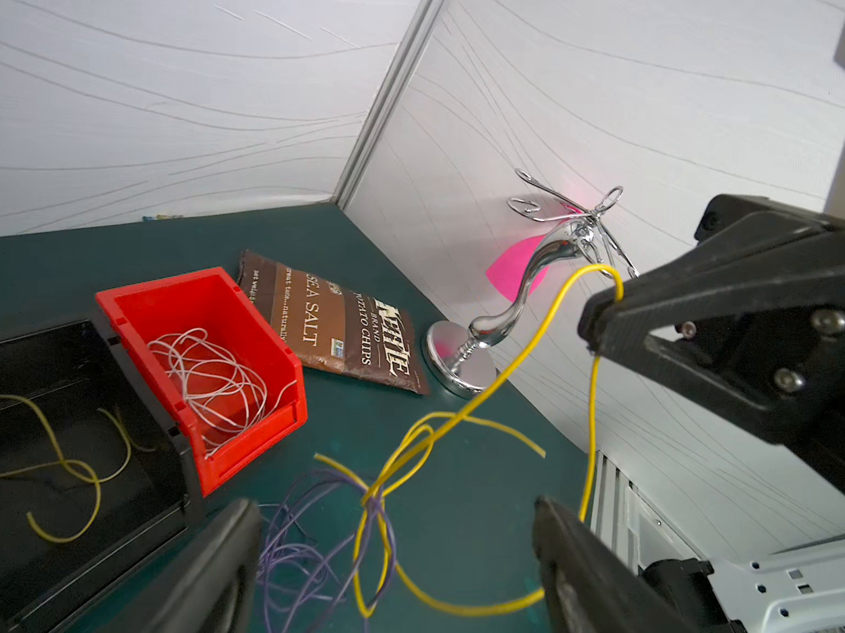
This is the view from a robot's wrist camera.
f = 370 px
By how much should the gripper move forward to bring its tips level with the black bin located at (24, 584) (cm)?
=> Still 7.5 centimetres.
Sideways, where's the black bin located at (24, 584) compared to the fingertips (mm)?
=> 241 millimetres left.
